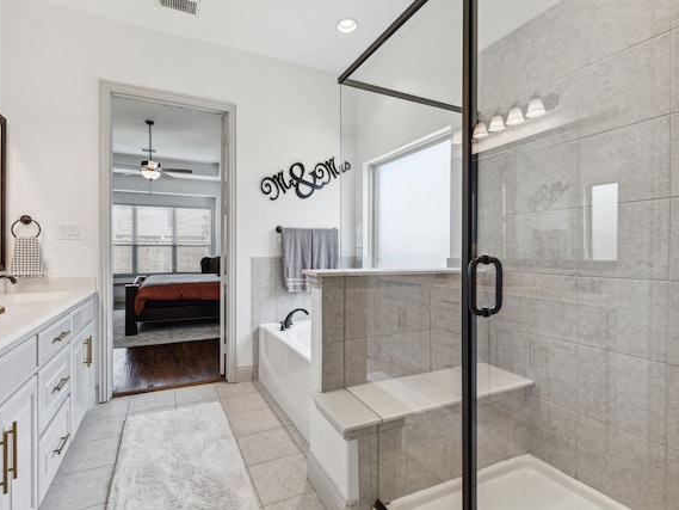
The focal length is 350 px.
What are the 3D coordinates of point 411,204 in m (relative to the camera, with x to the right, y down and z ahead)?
(0.36, -0.25, 1.77)

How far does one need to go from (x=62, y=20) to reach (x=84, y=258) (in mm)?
1693

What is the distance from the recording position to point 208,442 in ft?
6.56

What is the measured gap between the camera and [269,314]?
308cm

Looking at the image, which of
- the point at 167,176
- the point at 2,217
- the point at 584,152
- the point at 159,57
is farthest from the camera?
the point at 167,176

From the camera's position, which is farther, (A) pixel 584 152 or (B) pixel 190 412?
(B) pixel 190 412

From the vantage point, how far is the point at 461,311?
1369 millimetres

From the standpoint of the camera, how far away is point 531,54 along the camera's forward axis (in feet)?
4.97

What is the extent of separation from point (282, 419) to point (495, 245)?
1.77 metres

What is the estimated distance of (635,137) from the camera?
48.3 inches

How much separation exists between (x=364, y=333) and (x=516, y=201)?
895 mm

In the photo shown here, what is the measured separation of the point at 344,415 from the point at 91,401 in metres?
1.91

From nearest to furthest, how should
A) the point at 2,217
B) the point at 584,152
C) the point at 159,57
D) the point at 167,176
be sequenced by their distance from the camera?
the point at 584,152 < the point at 2,217 < the point at 159,57 < the point at 167,176

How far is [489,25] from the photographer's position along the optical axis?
141 cm

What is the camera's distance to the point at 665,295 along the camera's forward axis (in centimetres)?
119

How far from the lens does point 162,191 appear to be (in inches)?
274

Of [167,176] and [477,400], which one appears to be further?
[167,176]

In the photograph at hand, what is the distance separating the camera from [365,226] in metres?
2.14

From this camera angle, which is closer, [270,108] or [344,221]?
[344,221]

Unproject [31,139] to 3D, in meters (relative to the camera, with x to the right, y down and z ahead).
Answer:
(-2.12, -0.80, 2.31)

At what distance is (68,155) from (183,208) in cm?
505

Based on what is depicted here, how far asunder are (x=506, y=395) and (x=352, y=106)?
1787 mm

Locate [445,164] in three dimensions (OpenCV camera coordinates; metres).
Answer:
(0.46, -0.39, 1.53)
